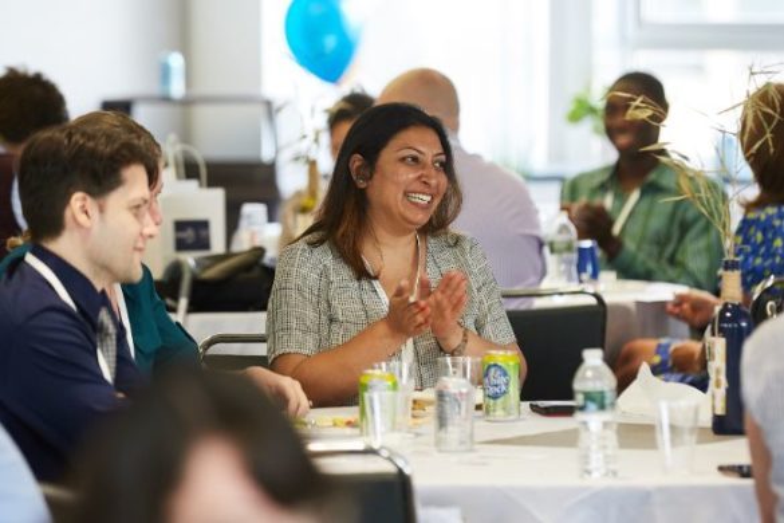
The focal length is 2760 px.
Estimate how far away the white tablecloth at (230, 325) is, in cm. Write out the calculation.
Edge pixels: (184, 325), (266, 324)
Actual size ≈ 27.9 cm
Size in pixels = √((266 − 184)² + (325 − 324)²) = 82 px
Distance from the camera = focal length × actual size / size in pixels = 2760 × 27.9 / 82 = 939.1 cm
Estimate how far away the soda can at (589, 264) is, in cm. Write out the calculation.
Edge pixels: (585, 239), (589, 282)
Actual size ≈ 15.6 cm
Size in pixels = √((589 − 585)² + (282 − 239)²) = 43 px
Distance from the camera = focal length × actual size / size in pixels = 2760 × 15.6 / 43 = 1001.3 cm
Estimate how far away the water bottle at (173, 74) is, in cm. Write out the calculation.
Edge pixels: (173, 50), (173, 98)
Actual size ≈ 31.2 cm
Size in pixels = 98 − 50 = 48 px
Distance from the camera = focal length × actual size / size in pixels = 2760 × 31.2 / 48 = 1794.0 cm
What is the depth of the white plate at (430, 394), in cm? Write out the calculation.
Edge pixels: (412, 398), (482, 396)
Actual size ≈ 14.3 cm
Size in pixels = √((482 − 412)² + (398 − 396)²) = 70 px
Distance from the camera = focal length × actual size / size in pixels = 2760 × 14.3 / 70 = 563.8 cm
